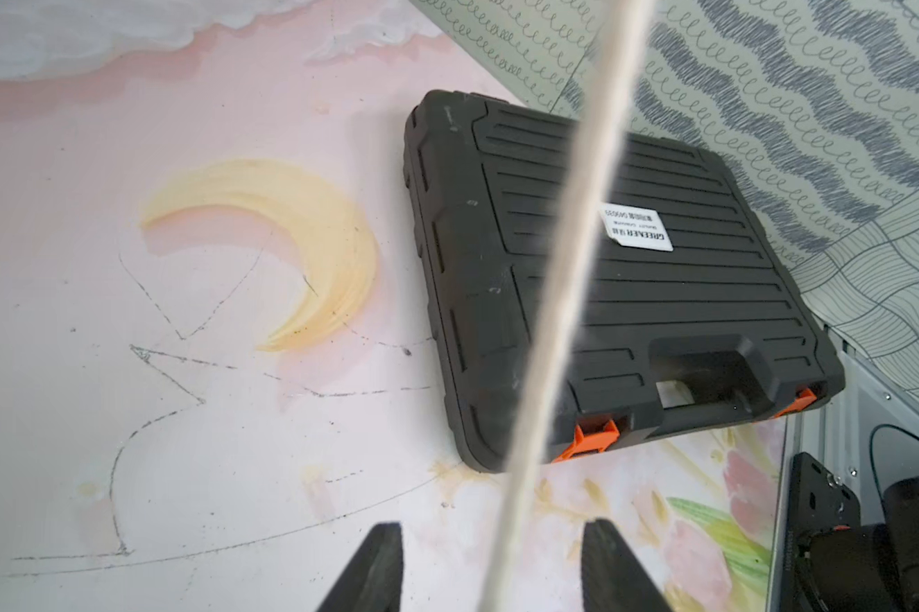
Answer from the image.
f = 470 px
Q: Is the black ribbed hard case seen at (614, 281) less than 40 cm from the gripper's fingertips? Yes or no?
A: Yes
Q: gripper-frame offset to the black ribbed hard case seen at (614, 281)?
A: Right: 9.1 cm, then down: 6.9 cm, then forward: 25.0 cm
